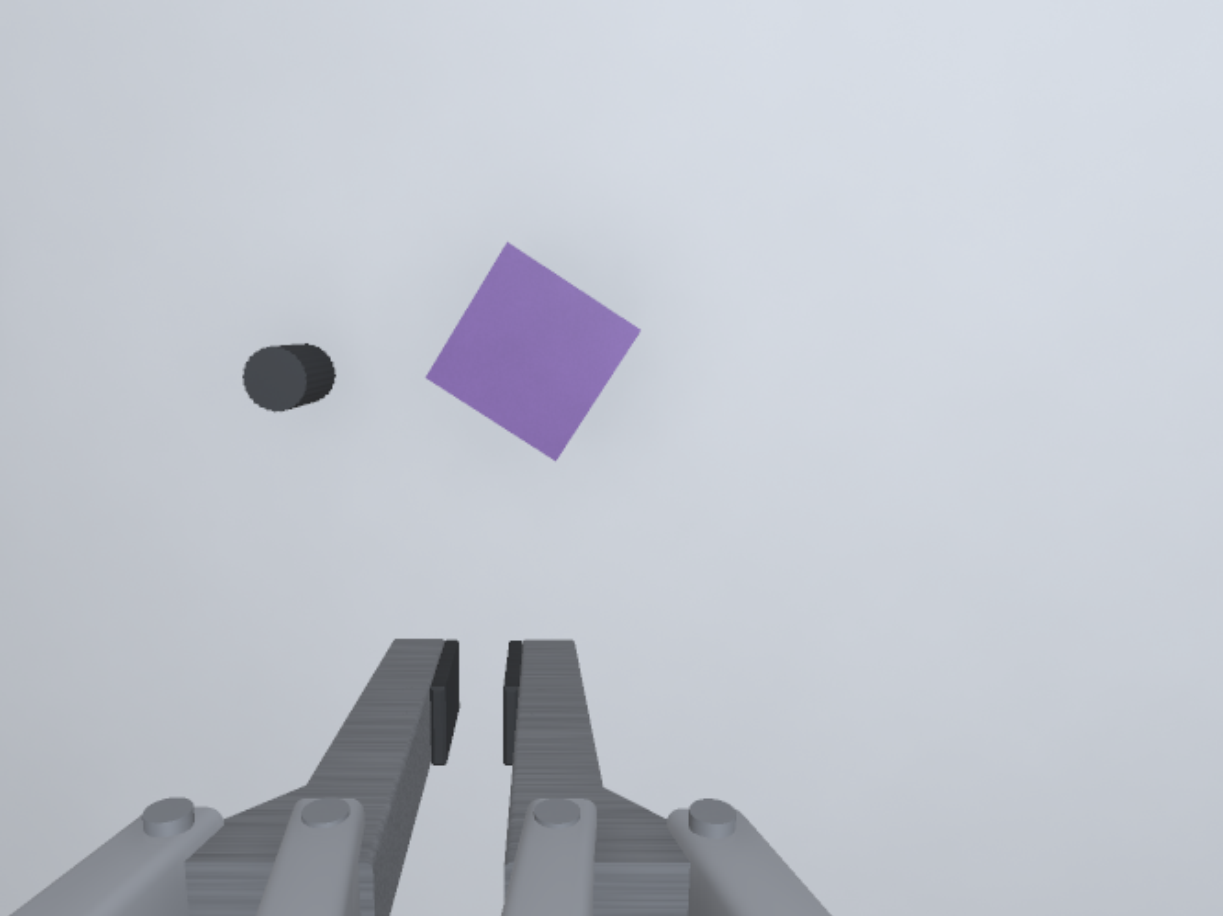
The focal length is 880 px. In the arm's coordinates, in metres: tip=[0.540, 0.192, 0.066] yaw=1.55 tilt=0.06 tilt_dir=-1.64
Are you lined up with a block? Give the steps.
Block: at (533, 351)
Spot straight below the gripper: (544, 492)
Gap right in the image ≈ -0.001 m
Gap up in the image ≈ 0.047 m
Image right, in the arm's axes = (cos(yaw), sin(yaw)) = (cos(1.55), sin(1.55)) = (0.021, 1.000)
Image up, in the arm's axes = (-sin(yaw), cos(yaw)) = (-1.000, 0.021)
Move = gap right · image right + gap up · image up = -0.001 · (0.021, 1.000) + 0.047 · (-1.000, 0.021) = (-0.047, 0.000) m
Target = tip + move = (0.540, 0.192) + (-0.047, 0.000) = (0.493, 0.192) m
Distance to move = √((-0.047)² + 0.000²) = 0.047 m
Lined up (within 0.02 m)? 0.047 ≥ 0.02, so no
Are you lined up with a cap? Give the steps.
Cap: at (289, 377)
Spot straight below the gripper: (544, 492)
Gap right in the image ≈ -0.072 m
Gap up in the image ≈ 0.039 m
Image right, in the arm's axes = (cos(yaw), sin(yaw)) = (cos(1.55), sin(1.55)) = (0.021, 1.000)
Image up, in the arm's axes = (-sin(yaw), cos(yaw)) = (-1.000, 0.021)
Move = gap right · image right + gap up · image up = -0.072 · (0.021, 1.000) + 0.039 · (-1.000, 0.021) = (-0.041, -0.071) m
Target = tip + move = (0.540, 0.192) + (-0.041, -0.071) = (0.499, 0.121) m
Distance to move = √((-0.041)² + (-0.071)²) = 0.082 m
Lined up (within 0.02 m)? 0.082 ≥ 0.02, so no
